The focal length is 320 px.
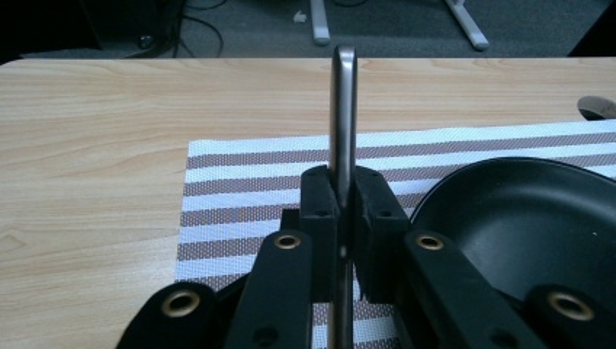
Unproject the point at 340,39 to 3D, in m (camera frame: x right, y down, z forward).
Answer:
(0.140, -0.601, 1.395)

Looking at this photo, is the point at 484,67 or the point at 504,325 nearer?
the point at 504,325

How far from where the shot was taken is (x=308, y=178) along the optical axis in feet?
0.329

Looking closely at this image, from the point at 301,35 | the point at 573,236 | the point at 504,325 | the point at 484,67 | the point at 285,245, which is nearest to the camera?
the point at 504,325

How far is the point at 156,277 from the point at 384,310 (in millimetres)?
135

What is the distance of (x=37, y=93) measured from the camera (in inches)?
10.22

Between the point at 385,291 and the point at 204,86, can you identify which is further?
the point at 204,86

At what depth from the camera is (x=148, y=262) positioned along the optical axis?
189 millimetres

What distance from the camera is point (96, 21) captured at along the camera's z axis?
108.4 centimetres

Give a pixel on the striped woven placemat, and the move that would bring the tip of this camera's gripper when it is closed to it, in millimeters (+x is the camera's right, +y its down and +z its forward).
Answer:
(247, 181), offset (-54, 2, 114)

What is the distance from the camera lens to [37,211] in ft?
0.664

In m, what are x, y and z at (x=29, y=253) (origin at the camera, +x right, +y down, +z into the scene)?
(-0.167, 0.047, 0.187)

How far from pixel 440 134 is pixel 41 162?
305 mm

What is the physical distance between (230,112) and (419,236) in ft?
0.717

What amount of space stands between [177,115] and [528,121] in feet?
0.998

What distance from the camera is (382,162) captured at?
0.797ft

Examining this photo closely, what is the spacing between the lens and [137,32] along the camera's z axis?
116.8 centimetres

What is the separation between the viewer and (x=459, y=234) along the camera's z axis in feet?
0.654
